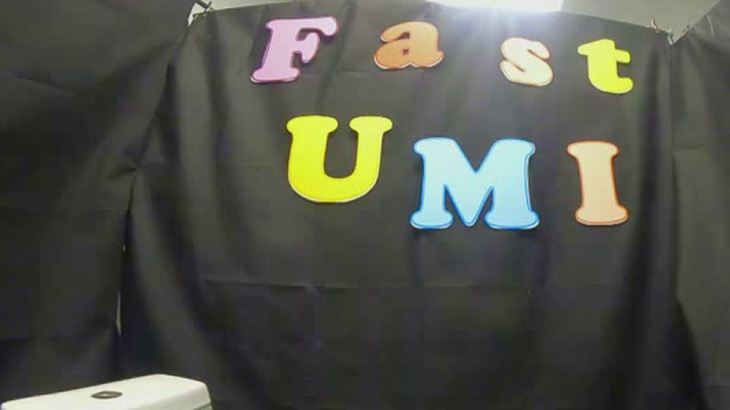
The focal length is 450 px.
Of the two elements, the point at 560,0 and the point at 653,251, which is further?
the point at 560,0

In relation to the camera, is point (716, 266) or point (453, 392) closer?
point (716, 266)

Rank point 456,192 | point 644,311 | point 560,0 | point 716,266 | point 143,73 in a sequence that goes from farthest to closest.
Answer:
1. point 560,0
2. point 143,73
3. point 456,192
4. point 644,311
5. point 716,266

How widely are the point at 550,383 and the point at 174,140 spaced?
1.44 meters

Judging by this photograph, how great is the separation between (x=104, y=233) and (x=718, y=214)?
5.692 ft

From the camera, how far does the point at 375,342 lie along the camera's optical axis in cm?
112.2

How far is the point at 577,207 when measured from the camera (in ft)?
3.85

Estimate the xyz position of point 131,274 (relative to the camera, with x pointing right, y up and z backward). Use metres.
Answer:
(-0.744, -0.208, -1.258)

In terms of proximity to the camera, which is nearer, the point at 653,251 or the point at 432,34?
the point at 653,251

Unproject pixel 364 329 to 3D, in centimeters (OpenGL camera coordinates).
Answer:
(-1.0, -37.1, -114.0)

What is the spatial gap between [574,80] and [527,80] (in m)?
0.16

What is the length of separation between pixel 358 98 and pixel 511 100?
498mm

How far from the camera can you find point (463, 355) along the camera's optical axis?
1064mm

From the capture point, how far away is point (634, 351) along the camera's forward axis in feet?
3.18

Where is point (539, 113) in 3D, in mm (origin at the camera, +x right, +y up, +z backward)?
(534, 351, -1332)

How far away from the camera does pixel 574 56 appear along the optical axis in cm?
141.6

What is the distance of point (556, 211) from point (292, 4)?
147.3 centimetres

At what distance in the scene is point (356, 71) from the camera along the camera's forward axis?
1546mm

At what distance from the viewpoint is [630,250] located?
1.08m

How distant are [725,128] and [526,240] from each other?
688 millimetres

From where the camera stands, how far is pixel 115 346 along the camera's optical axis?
1.17 metres

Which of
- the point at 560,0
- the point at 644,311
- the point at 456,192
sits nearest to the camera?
the point at 644,311

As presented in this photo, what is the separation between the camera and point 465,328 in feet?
3.58
